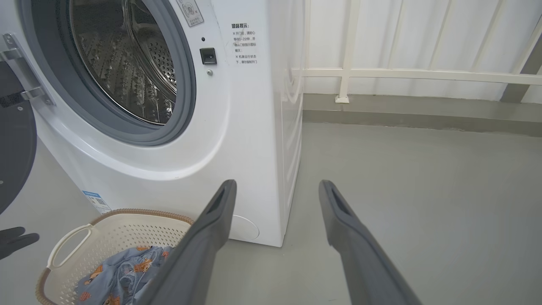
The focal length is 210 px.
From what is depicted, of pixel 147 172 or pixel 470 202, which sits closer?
pixel 147 172

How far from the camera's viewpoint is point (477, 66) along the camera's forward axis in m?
0.85

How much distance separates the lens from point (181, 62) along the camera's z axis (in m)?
0.30

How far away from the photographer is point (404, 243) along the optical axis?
0.51 metres

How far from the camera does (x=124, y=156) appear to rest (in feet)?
1.53

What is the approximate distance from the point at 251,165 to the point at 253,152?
0.097ft

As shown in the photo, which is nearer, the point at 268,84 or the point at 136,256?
the point at 268,84

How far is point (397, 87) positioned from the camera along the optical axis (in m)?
1.08

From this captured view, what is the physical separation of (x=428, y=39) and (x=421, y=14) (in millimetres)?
107

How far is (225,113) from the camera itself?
1.101ft

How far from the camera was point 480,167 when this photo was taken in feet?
2.34

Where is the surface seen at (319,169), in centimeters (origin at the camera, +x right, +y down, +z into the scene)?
(18.3, 6.4, 77.8)

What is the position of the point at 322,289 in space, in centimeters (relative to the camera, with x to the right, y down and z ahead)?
(11.2, 29.1, 44.1)

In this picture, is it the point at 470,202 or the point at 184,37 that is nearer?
the point at 184,37

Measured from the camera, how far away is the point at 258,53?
0.846 feet

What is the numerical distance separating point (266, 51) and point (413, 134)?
943 mm

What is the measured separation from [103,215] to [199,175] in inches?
11.02
